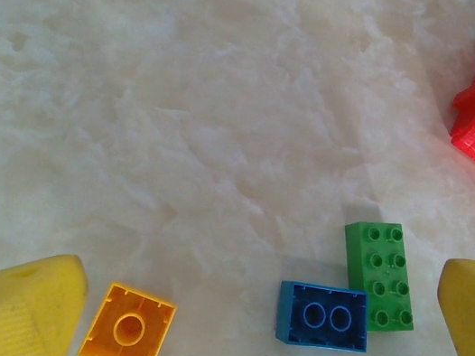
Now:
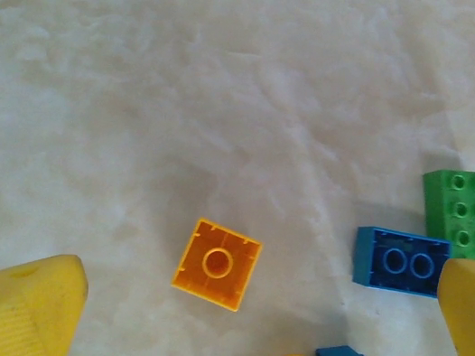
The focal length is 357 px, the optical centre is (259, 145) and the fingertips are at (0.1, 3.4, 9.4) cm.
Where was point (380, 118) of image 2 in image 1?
[305, 172]
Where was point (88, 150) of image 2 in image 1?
[2, 209]
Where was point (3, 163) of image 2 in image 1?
out of view
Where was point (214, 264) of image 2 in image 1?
[126, 330]
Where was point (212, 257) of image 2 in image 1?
[124, 324]
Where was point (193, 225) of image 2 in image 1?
[105, 290]
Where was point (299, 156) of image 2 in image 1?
[225, 211]
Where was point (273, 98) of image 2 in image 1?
[200, 154]
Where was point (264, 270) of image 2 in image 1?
[184, 330]
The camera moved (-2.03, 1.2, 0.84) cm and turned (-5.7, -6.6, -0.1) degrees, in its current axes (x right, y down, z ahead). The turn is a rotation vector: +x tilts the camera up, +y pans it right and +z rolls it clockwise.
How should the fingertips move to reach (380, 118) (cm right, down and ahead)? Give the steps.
In image 1: (305, 172)
Lens distortion: small
Corrected for the turn = (305, 172) rotated by (5.7, 6.6, 0.1) degrees = (347, 137)
Parallax in x = 347 - 380 = -33 px
Pixels from centre = 347 - 259 = 88 px
Depth = (focal length * move right - pixels from centre * move ahead) / parallax = (357 * (-2.03) - 88 * 0.84) / (-33) = (-724.71 - 73.92) / (-33) = -798.63 / (-33) = 24.2 cm
Right of the camera = (x - centre x) * depth / focal length = (380 - 259) * 24.2 / 357 = 8.2 cm
Down from the camera = (y - centre y) * depth / focal length = (118 - 145) * 24.2 / 357 = -1.8 cm
Offset = (right, down, depth) - fingertips = (8.2, -1.8, 24.2) - (0.1, 3.4, 9.4) = (8.1, -5.2, 14.8) cm
Between the fingers? no
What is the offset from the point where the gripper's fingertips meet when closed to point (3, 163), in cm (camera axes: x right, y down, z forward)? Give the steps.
In image 1: out of view, so can't triangulate
Depth by eye ~ 19.5 cm
Right of the camera ~ -14.2 cm
Down from the camera ~ 1.0 cm
Offset = (right, down, depth) - fingertips = (-14.2, 1.0, 19.5) - (0.1, 3.4, 9.4) = (-14.3, -2.4, 10.1) cm
Between the fingers? no
